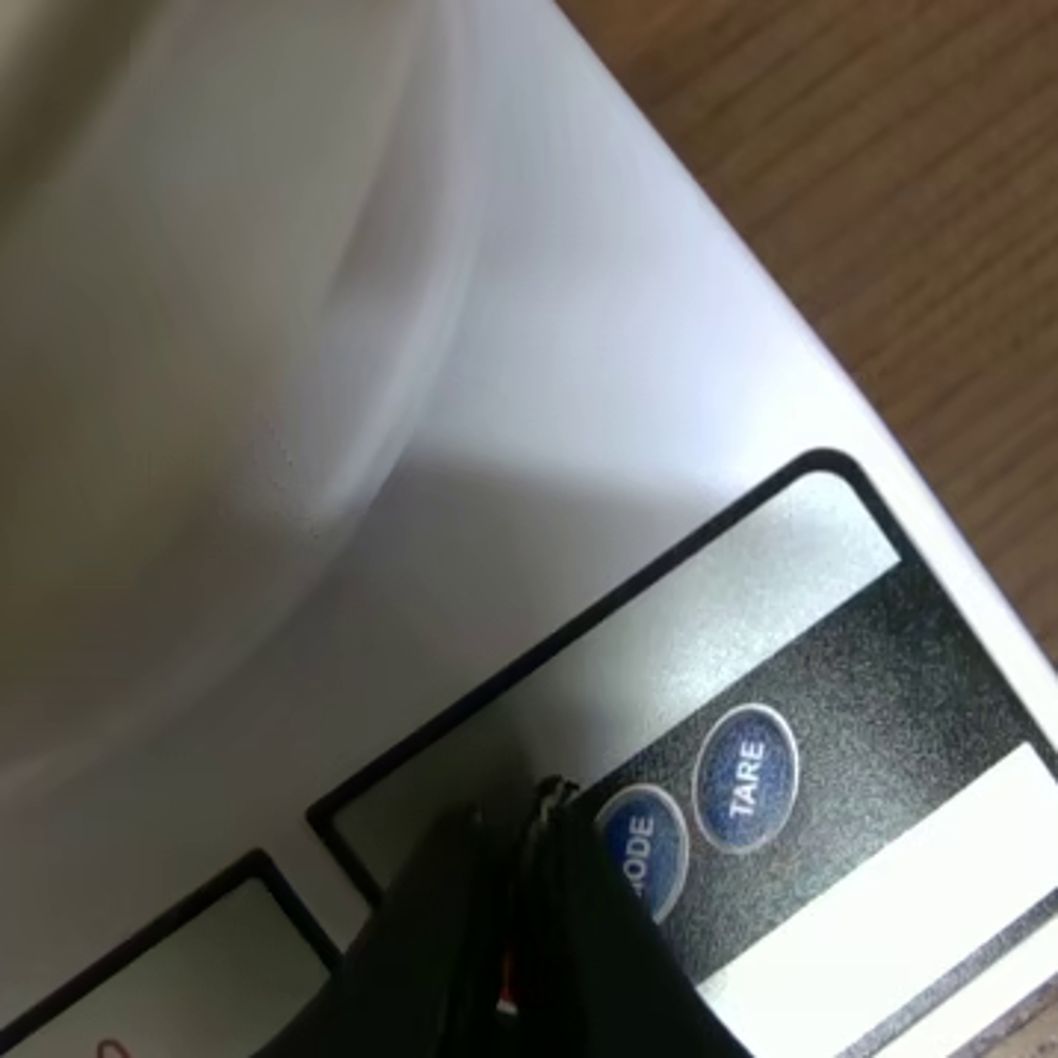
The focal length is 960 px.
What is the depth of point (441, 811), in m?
0.09
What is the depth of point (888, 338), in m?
0.12
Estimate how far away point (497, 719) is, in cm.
9.9
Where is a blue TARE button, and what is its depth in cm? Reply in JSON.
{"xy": [749, 758], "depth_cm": 10.0}
